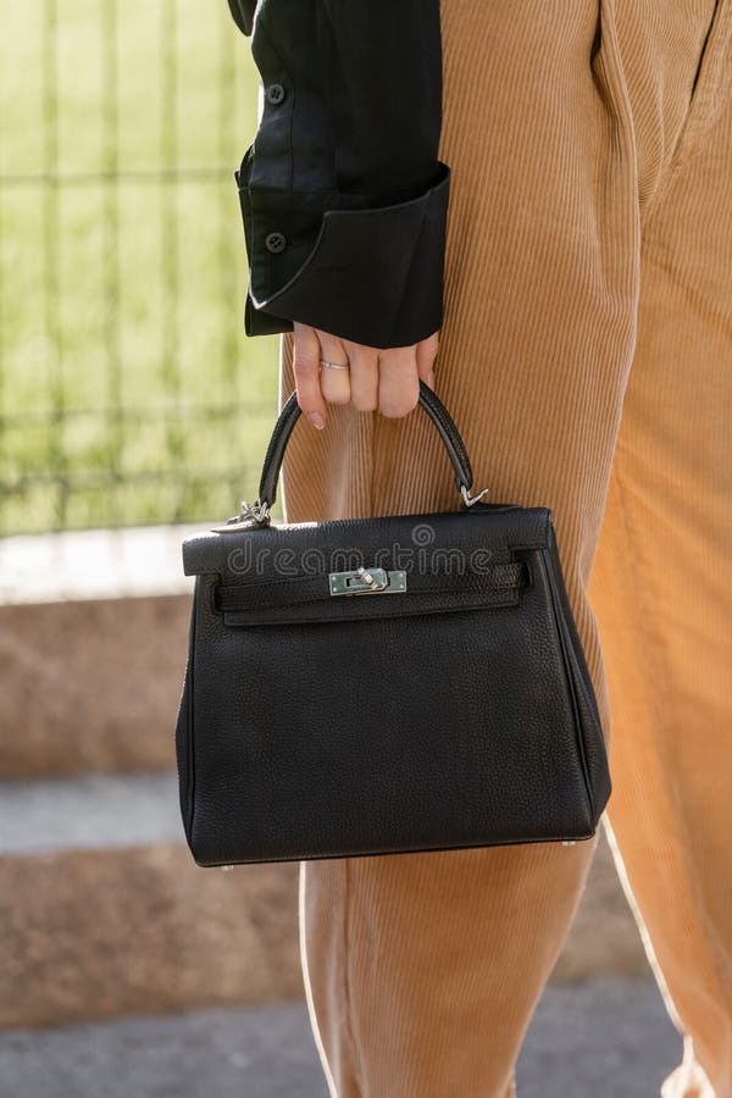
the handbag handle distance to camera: 147 centimeters.
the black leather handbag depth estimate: 146 centimeters.
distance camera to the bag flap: 145 centimeters.
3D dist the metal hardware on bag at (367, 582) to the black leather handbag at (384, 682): 6 centimeters.
